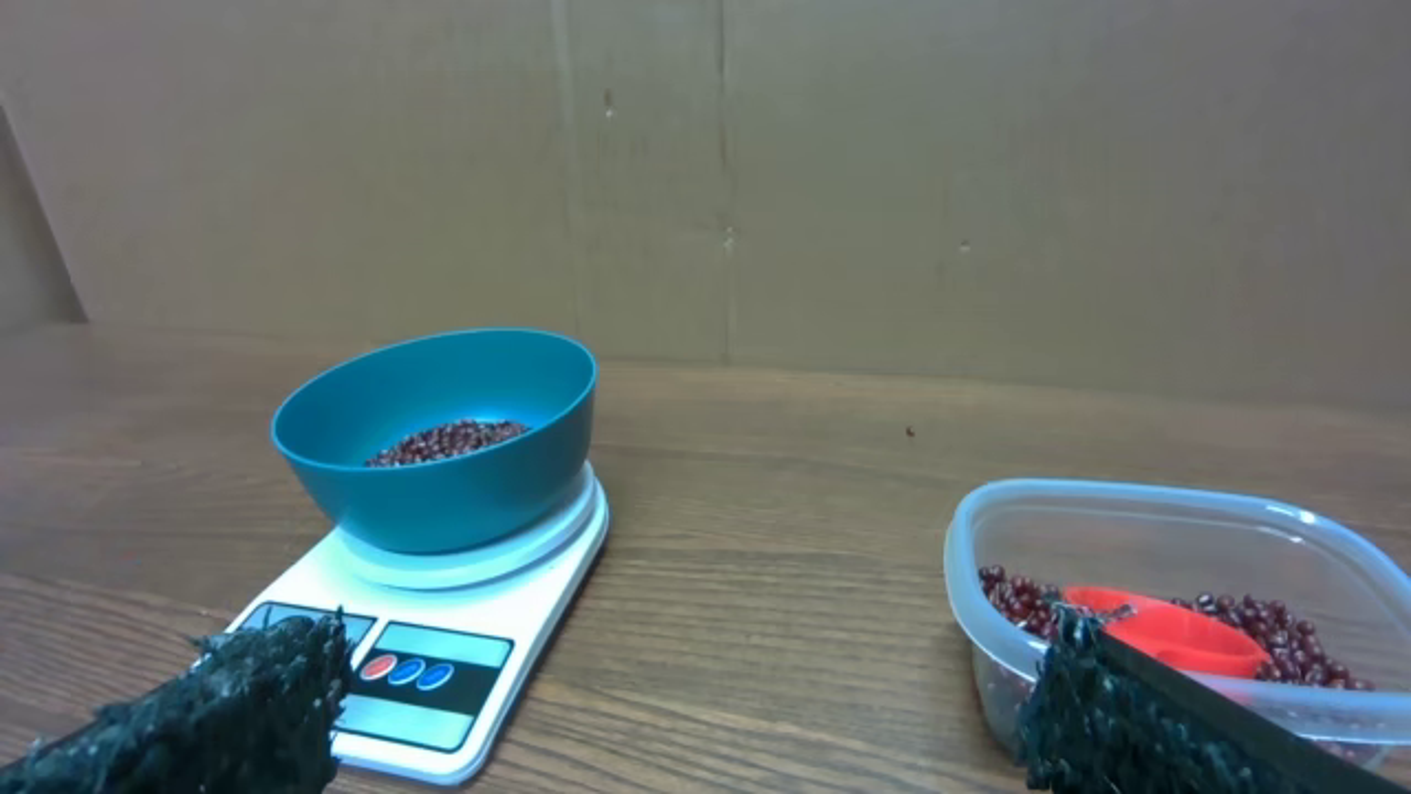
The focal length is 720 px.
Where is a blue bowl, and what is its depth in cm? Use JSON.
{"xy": [492, 373], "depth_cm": 45.9}
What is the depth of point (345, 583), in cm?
36.4
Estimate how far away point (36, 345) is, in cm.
80.7
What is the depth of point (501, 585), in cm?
35.3
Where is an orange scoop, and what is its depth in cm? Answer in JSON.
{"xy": [1182, 638], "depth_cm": 25.5}
